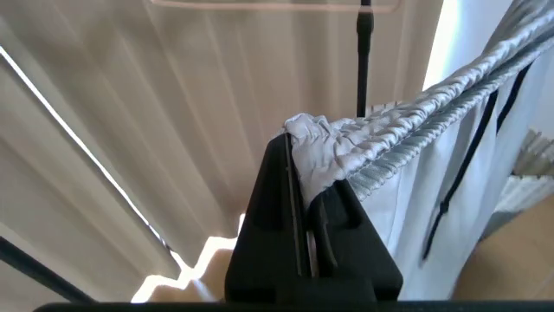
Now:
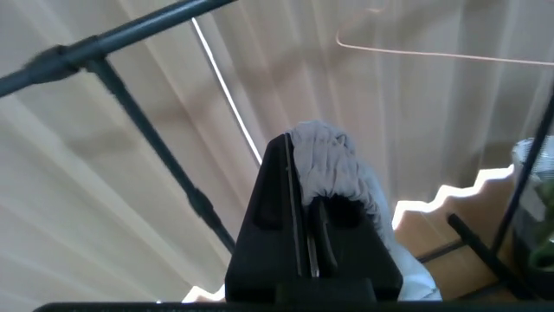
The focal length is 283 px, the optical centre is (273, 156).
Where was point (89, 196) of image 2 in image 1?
out of view
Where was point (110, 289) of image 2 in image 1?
out of view
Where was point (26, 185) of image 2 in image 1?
out of view
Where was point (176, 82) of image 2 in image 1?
out of view
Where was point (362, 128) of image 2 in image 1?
[217, 112]
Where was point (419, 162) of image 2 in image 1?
hidden
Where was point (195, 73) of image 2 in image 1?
out of view
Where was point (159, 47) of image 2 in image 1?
out of view
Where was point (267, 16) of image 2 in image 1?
out of view
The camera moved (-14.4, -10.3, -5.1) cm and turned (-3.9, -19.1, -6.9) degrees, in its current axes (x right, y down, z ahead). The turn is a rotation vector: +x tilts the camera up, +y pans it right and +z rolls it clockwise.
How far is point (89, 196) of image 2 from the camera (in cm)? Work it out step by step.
Match in image 1: out of view, so can't triangulate
Depth by eye ≈ 81.6 cm
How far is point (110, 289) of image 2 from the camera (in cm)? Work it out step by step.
Match in image 1: out of view, so can't triangulate
Depth by eye ≈ 113.9 cm
